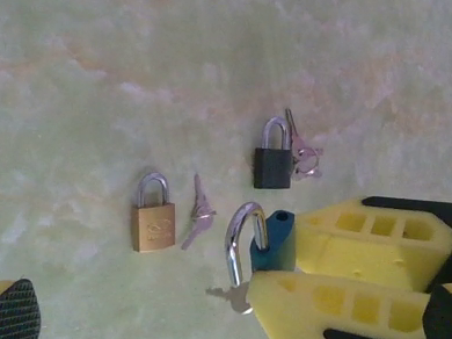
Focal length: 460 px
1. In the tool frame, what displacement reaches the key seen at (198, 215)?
0.9 in left / 4.3 in down / 6.0 in forward
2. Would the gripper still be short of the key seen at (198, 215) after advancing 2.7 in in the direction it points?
yes
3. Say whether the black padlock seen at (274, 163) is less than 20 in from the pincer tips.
yes
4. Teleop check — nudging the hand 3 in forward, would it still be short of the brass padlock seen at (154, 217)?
yes
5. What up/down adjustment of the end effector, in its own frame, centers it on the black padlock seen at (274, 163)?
3.9 in down
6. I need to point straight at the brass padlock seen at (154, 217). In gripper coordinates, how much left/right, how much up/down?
1.7 in left / 3.6 in down
